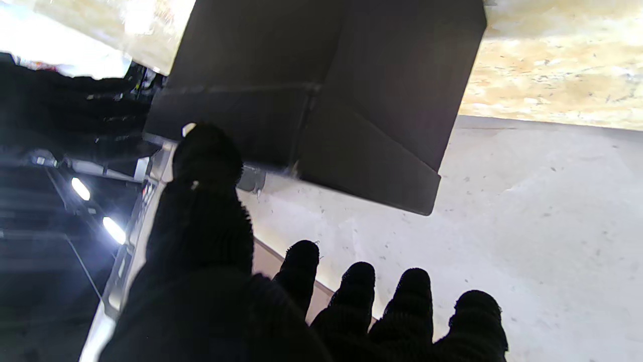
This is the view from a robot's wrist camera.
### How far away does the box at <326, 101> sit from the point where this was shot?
Approximately 3.7 in.

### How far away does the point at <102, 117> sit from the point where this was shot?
Approximately 10.6 in.

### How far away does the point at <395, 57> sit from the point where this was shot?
Approximately 4.6 in.

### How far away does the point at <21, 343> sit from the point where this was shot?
Approximately 96.1 in.

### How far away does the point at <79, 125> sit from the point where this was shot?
Approximately 10.0 in.

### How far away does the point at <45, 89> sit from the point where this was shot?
Approximately 9.6 in.

